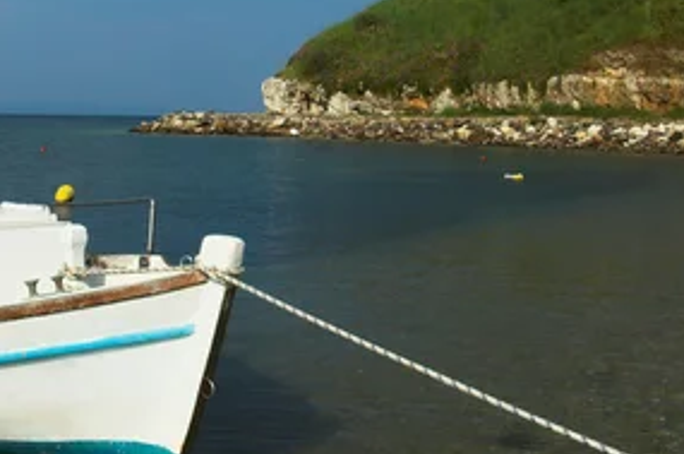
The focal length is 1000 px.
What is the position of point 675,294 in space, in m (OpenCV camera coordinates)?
(5.52, 1.08, 17.37)

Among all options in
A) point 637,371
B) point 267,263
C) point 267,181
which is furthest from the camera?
point 267,181

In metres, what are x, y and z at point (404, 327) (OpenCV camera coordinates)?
(0.90, 1.46, 15.02)

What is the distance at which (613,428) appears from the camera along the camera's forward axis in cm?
1067

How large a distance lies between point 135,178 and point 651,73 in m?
39.2

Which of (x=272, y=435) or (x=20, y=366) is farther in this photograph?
(x=272, y=435)

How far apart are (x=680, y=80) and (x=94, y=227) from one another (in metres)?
50.2

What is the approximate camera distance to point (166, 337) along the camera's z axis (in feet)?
26.3

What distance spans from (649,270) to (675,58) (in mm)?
52573

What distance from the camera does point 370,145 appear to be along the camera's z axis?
6718 centimetres

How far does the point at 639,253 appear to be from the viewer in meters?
21.8

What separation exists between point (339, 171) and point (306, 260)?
79.2 ft

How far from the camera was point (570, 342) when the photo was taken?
14.1 meters

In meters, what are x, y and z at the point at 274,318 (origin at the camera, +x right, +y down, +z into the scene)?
(-1.03, 1.38, 15.40)

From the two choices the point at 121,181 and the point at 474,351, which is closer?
the point at 474,351

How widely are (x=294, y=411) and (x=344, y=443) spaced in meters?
1.07

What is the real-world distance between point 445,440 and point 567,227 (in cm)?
1664

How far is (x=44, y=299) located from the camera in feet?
26.5

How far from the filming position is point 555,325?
49.7 feet

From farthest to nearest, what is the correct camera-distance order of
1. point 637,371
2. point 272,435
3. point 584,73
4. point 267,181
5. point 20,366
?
point 584,73, point 267,181, point 637,371, point 272,435, point 20,366

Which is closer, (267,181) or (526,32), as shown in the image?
(267,181)

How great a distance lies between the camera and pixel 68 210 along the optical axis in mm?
10493

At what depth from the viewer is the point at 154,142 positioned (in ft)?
256
